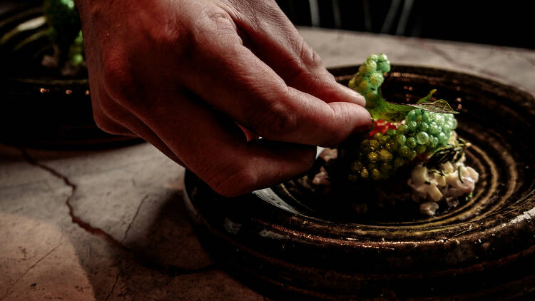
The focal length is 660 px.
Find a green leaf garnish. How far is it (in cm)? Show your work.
Location: (404, 108)
Edge pixels: (368, 110), (458, 112)
Apparent size = √((458 - 368)² + (112 - 110)²) = 90 px
True size ≈ 4.3 cm
Distance from the camera = focal length · true size / apparent size = 660 · 4.3 / 90 = 31.5 cm
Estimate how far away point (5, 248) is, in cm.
33.4
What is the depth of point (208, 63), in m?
0.251
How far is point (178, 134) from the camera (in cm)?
26.6
